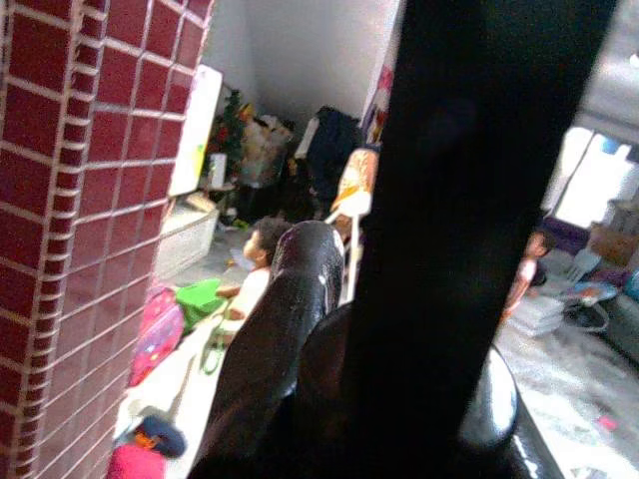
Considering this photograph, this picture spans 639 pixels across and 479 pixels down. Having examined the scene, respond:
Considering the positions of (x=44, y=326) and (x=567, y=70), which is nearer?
(x=567, y=70)

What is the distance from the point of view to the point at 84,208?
37.7cm

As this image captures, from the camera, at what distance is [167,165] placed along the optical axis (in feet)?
1.574

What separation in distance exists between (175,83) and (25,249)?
222 millimetres

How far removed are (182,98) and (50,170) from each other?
168 millimetres

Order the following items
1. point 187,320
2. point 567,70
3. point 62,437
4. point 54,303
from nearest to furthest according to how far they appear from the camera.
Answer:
point 567,70 < point 54,303 < point 62,437 < point 187,320

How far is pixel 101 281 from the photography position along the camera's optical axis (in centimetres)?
43.8

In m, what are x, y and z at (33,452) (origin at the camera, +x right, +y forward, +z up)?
(-0.311, 0.436, -0.233)

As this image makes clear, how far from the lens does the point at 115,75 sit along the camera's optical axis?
35.4cm

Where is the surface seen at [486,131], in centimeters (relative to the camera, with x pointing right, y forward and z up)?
(2.0, 4.9, 1.3)

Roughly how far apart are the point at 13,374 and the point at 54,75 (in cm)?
28.9

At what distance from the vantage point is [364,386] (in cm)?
5.7

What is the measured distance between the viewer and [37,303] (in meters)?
0.377

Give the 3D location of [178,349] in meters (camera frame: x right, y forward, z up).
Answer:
(-0.315, 0.887, -0.247)

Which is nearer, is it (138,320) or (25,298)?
(25,298)

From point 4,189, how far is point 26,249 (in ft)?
0.183

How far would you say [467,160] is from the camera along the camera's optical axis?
50mm

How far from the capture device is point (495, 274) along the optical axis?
0.170ft

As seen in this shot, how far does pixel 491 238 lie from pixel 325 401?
3.3 cm

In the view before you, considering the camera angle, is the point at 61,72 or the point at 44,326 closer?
the point at 61,72

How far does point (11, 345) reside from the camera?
0.385 metres

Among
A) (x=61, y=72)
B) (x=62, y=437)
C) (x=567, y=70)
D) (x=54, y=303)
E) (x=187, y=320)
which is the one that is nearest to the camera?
(x=567, y=70)

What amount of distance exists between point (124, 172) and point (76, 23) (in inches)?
5.74
